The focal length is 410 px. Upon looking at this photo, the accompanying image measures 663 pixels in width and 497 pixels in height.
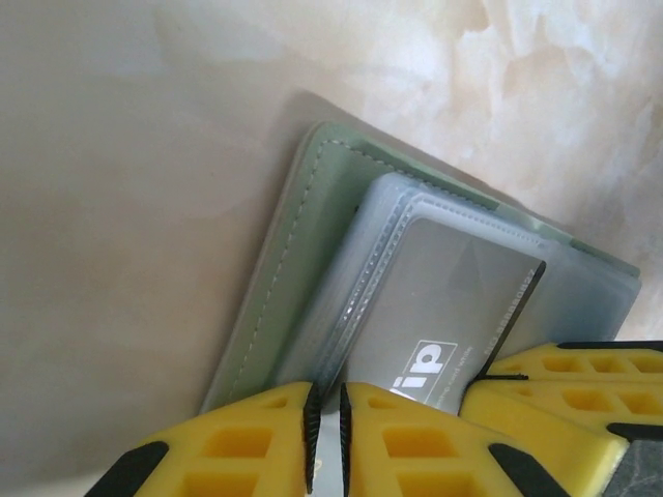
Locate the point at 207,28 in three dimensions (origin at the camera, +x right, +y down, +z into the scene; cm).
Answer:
(-1.8, -3.5, 6.3)

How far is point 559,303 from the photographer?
0.135 metres

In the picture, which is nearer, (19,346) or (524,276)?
(19,346)

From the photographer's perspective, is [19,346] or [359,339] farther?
[359,339]

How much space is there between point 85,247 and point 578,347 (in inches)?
5.56

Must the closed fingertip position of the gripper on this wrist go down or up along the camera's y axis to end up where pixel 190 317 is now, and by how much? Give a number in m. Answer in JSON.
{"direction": "up", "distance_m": 0.022}

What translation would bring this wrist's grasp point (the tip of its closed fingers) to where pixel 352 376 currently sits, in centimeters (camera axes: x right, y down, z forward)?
(0.6, -0.5, 0.2)

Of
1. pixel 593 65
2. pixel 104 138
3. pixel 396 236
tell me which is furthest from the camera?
pixel 593 65

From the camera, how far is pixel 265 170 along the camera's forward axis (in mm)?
76

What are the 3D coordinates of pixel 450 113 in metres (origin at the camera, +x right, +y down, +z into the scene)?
(0.028, -0.031, 0.092)

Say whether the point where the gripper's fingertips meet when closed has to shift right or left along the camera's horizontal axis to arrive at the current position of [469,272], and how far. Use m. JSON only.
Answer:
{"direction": "right", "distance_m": 0.036}

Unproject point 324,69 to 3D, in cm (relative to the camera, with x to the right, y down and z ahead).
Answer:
(0.0, -3.3, 7.4)

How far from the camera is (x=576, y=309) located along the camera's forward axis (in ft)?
0.468

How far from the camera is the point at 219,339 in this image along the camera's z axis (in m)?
0.084

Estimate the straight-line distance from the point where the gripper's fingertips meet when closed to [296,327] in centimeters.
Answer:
2.0

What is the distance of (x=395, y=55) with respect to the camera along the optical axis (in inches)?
3.16

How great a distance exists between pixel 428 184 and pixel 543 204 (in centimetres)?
5.1

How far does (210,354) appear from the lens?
0.277 ft

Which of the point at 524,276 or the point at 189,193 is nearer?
the point at 189,193

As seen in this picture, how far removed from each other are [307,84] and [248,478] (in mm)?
65

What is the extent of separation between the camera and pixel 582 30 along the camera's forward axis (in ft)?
0.338

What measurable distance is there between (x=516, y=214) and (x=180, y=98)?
95 mm

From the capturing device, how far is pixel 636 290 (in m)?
0.164

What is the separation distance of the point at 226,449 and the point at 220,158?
0.167ft

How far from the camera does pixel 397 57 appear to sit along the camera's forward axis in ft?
0.264

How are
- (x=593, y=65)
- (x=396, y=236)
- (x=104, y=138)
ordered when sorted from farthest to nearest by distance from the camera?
1. (x=593, y=65)
2. (x=396, y=236)
3. (x=104, y=138)
